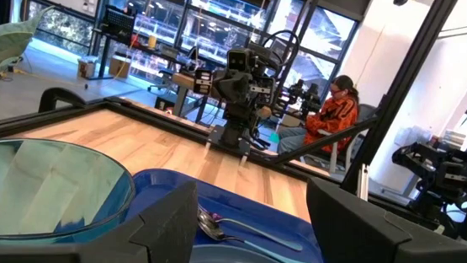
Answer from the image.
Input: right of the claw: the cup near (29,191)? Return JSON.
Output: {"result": false}
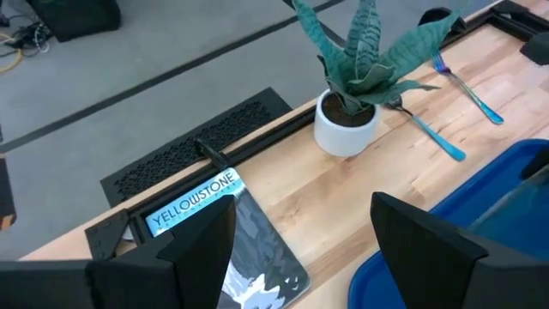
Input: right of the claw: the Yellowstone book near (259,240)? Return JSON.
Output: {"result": false}
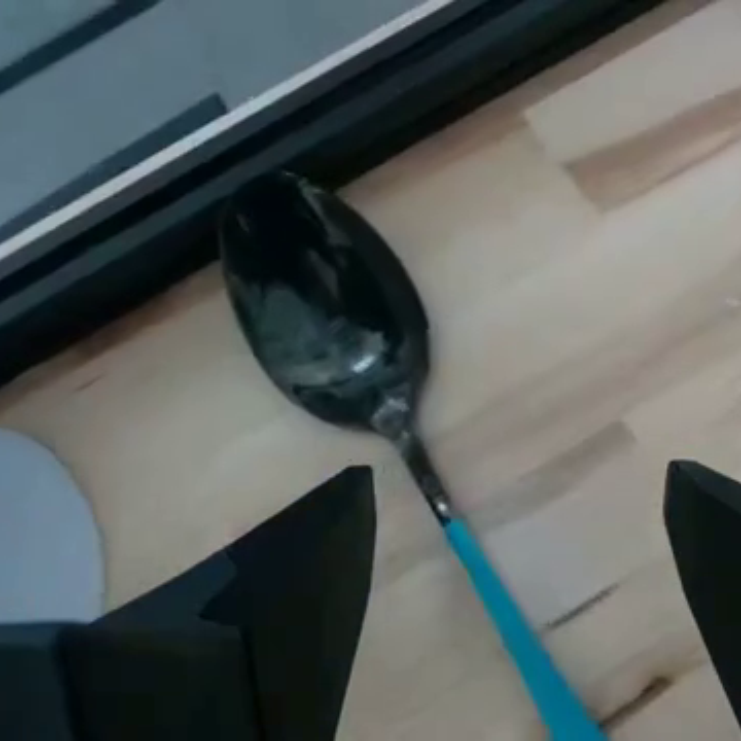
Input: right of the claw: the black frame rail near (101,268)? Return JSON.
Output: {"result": false}
